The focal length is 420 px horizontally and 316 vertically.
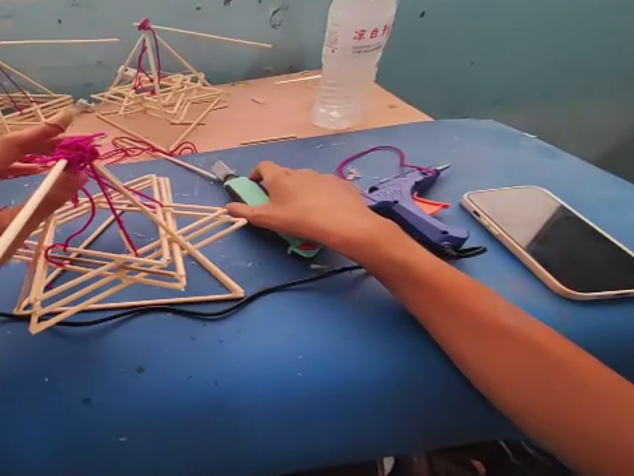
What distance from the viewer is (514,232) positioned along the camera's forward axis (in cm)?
44.4

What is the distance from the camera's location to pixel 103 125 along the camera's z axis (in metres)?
0.560

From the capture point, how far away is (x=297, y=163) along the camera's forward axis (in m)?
0.511

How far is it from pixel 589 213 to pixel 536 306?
147mm

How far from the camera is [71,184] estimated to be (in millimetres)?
221

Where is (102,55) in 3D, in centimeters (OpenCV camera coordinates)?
(-33.0, -38.9, 59.2)

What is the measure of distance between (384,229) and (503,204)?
0.578ft

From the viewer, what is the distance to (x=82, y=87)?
0.630 meters

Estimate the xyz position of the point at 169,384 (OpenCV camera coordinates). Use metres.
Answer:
(-0.100, 0.134, 0.283)

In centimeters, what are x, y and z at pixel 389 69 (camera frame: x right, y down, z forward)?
(13.2, -43.9, 90.9)

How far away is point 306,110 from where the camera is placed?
2.017 ft

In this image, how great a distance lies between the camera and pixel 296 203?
1.154 ft

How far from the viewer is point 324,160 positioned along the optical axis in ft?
1.705

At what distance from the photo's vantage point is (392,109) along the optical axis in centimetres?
63.4
